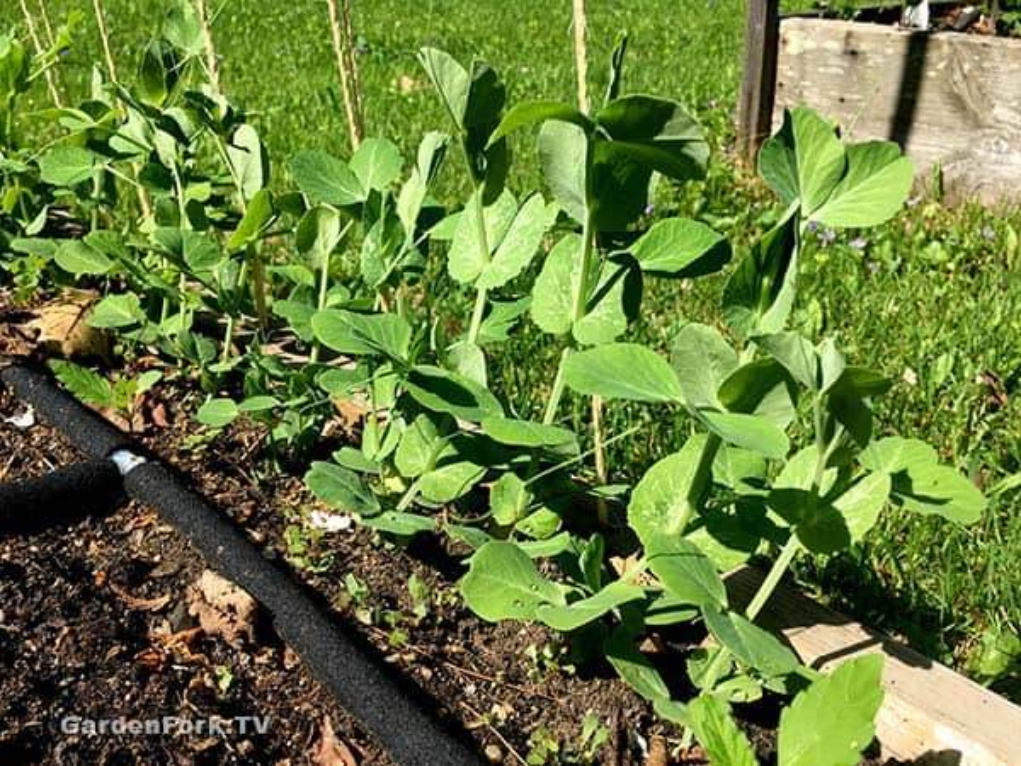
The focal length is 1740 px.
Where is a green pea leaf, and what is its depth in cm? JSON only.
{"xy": [764, 283], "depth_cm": 65.4}
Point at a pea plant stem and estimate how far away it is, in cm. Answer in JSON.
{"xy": [484, 259], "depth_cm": 76.3}
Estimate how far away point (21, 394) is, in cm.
96.4
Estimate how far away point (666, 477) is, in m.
0.698
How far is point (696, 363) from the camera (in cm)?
63.5
